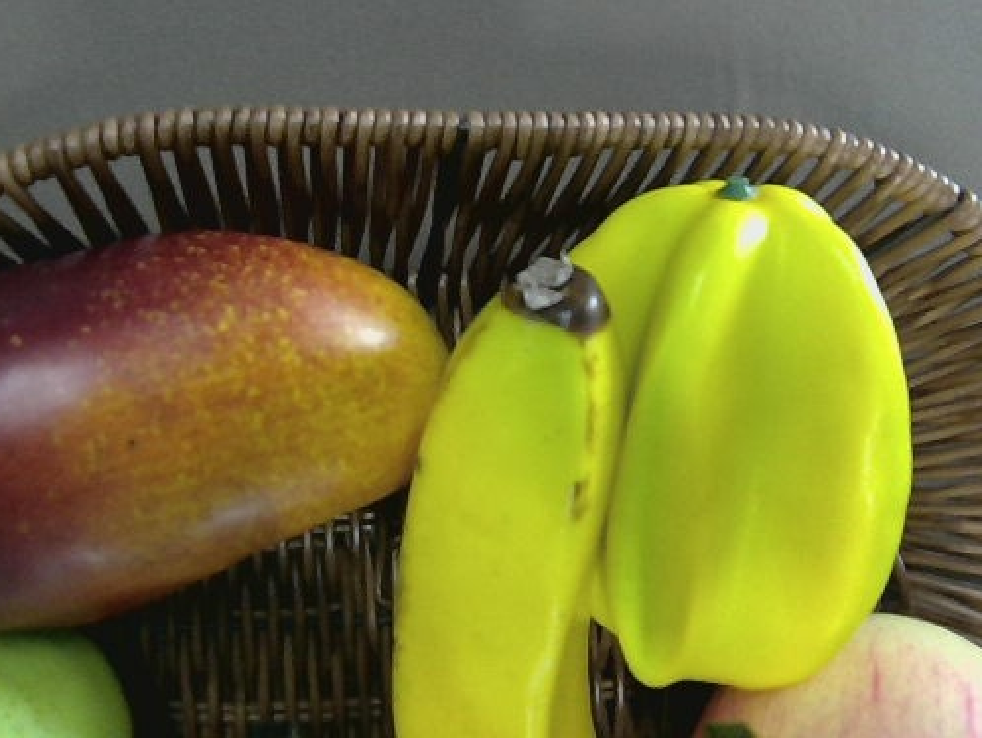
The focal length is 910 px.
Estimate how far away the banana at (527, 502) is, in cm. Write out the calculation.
Actual size ≈ 3.4 cm
Edge pixels: (410, 490), (604, 511)
Apparent size = √((604 − 410)² + (511 − 490)²) = 195 px
Depth = focal length × actual size ÷ apparent size = 910 × 3.4 ÷ 195 = 15.9 cm
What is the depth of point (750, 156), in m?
0.188
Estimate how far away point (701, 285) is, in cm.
15.1
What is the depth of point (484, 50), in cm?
21.6
